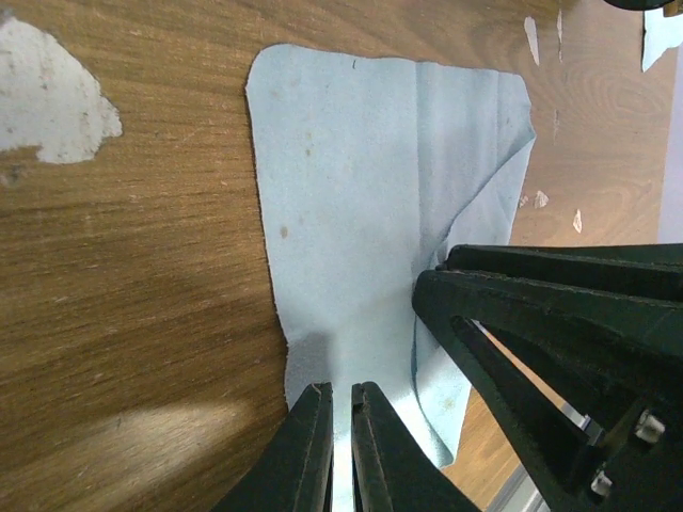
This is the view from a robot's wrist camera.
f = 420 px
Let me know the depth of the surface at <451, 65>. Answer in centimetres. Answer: The distance between the lens and the surface at <451, 65> is 13.0 centimetres.
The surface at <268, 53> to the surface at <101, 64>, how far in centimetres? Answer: The surface at <268, 53> and the surface at <101, 64> are 3.2 centimetres apart.
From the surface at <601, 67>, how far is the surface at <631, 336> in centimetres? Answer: Measured point to point, the surface at <601, 67> and the surface at <631, 336> are 23.5 centimetres apart.
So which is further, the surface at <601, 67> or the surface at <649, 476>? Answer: Of the surface at <601, 67> and the surface at <649, 476>, the camera is farther from the surface at <601, 67>.
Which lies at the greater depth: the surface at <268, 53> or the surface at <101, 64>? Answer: Between the surface at <268, 53> and the surface at <101, 64>, the greater distance from the camera belongs to the surface at <268, 53>.
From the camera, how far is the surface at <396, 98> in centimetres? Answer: The estimated depth of the surface at <396, 98> from the camera is 11.2 centimetres.
